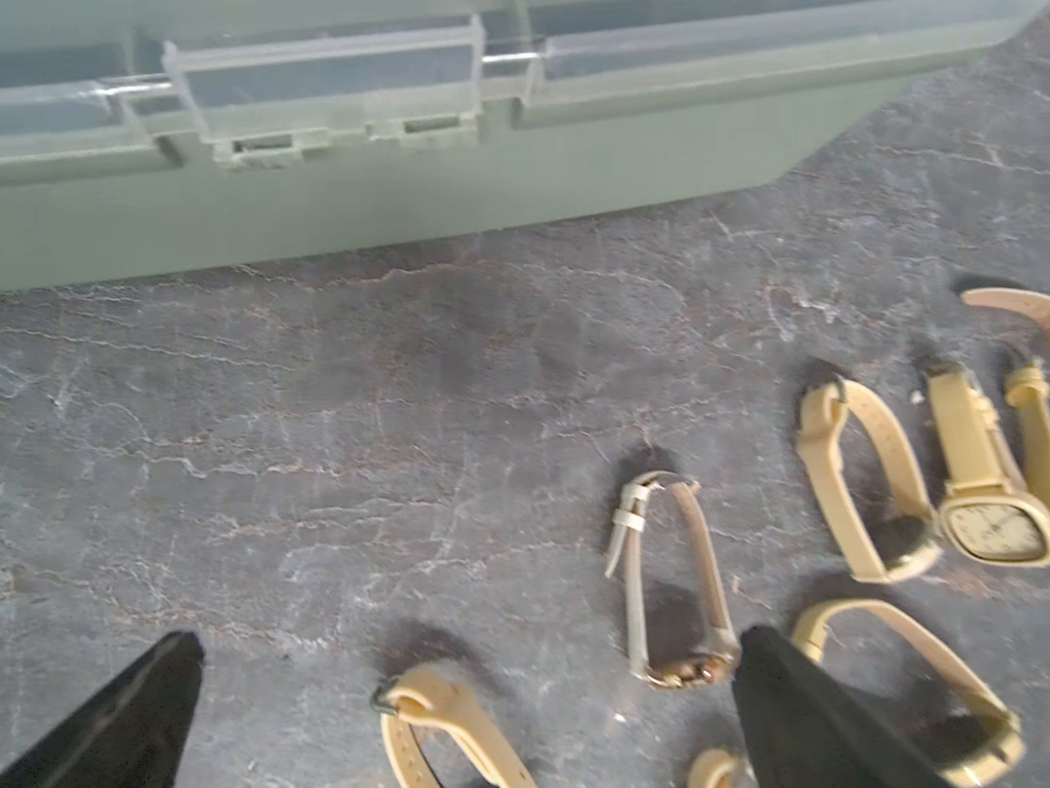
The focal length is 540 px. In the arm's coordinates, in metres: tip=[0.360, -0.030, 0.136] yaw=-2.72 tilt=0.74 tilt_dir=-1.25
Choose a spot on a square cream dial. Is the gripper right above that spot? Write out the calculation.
Square cream dial: pixel (996, 537)
Where the gripper would land: (439, 584)
Error right in the picture ≈ 0.239 m
Error up in the picture ≈ 0.015 m
Picture right, in the arm's axes = (cos(yaw), sin(yaw)) = (cos(-2.72), sin(-2.72)) = (-0.912, -0.409)
Picture up, in the arm's axes = (-sin(yaw), cos(yaw)) = (0.409, -0.912)
Move = error right · picture right + error up · picture up = 0.239 · (-0.912, -0.409) + 0.015 · (0.409, -0.912) = (-0.212, -0.111) m
Target = tip + move = (0.360, -0.030) + (-0.212, -0.111) = (0.148, -0.141) m
Length of the move = √((-0.212)² + (-0.111)²) = 0.239 m
Lined up (within 0.02 m)? 0.239 ≥ 0.02, so no
